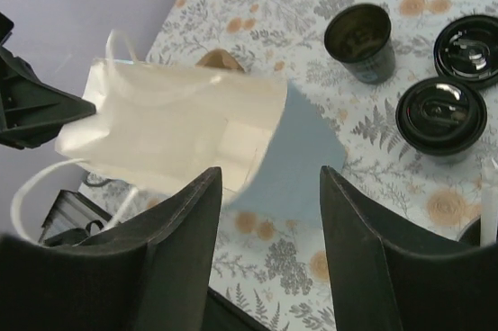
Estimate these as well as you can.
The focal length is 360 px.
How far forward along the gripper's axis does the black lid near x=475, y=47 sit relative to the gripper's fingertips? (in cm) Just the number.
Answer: 28.1
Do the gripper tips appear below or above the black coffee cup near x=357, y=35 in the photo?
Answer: below
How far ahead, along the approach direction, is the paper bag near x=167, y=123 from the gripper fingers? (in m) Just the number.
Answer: 0.142
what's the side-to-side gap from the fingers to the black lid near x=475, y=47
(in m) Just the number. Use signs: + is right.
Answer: +0.253
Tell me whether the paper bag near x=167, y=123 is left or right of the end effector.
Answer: left
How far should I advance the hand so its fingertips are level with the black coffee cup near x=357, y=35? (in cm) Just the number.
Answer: 36.5
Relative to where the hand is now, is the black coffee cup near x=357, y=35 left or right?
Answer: right
